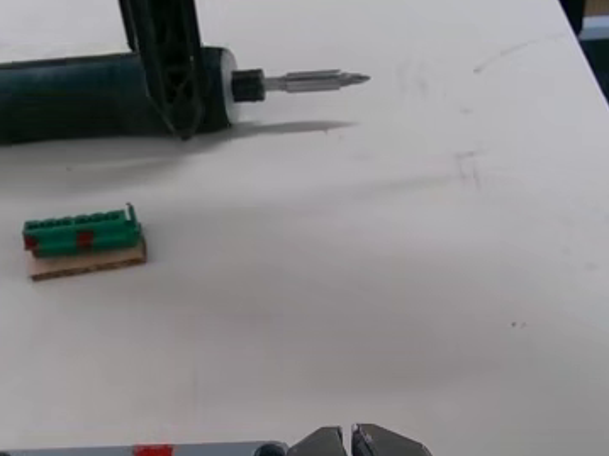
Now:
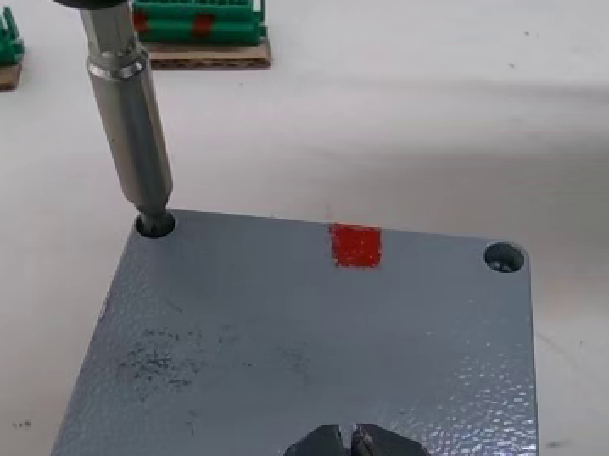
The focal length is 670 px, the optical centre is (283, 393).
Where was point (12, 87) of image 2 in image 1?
out of view
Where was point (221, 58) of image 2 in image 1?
[103, 263]
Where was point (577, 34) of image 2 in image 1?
[410, 192]
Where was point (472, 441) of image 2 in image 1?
out of view
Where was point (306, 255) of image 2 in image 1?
out of view
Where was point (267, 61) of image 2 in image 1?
[142, 260]
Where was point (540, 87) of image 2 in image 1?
[377, 246]
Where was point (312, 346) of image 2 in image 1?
out of view
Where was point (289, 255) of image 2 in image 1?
out of view
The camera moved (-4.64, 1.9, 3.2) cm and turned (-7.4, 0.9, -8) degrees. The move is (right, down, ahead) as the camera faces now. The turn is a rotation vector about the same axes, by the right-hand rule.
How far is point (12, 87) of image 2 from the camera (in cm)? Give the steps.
In image 1: out of view, so can't triangulate
Estimated depth ≈ 22.8 cm
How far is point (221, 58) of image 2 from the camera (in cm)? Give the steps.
In image 1: (103, 263)
Lens distortion: small
Corrected for the turn = (103, 263) rotated by (7.4, -0.9, 8) degrees = (112, 144)
Disparity in x = 112 - 221 = -109 px
Pixels from centre = 112 - 283 = -171 px
Depth = (focal length · move right - pixels from centre · move ahead) / disparity = (670 · (-4.64) - (-171) · 3.2) / (-109) = (-3108.8 - (-547.2)) / (-109) = -2561.6 / (-109) = 23.5 cm
